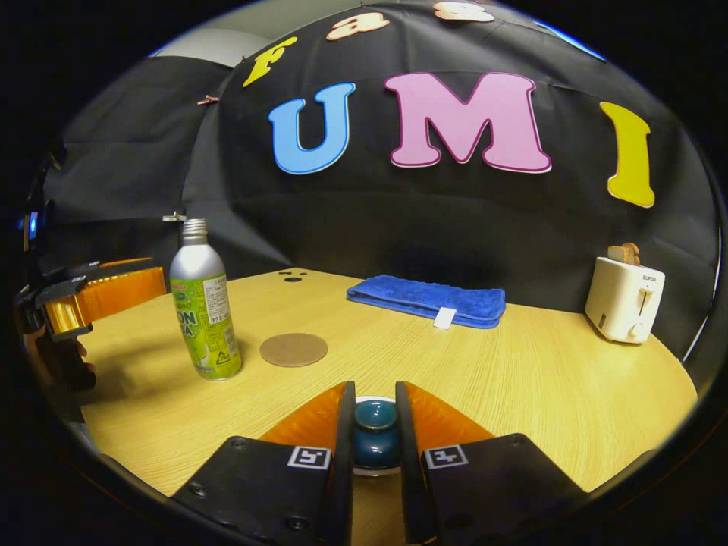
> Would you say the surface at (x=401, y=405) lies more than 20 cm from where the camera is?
No.
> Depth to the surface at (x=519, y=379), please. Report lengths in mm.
Its depth is about 258 mm.
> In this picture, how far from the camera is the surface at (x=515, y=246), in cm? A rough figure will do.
Around 53 cm.
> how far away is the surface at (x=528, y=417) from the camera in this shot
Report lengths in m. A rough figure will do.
Estimated at 0.18 m.
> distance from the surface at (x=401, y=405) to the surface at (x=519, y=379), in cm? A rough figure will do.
They're about 26 cm apart.
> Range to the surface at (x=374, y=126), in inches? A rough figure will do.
About 23 in from the camera.
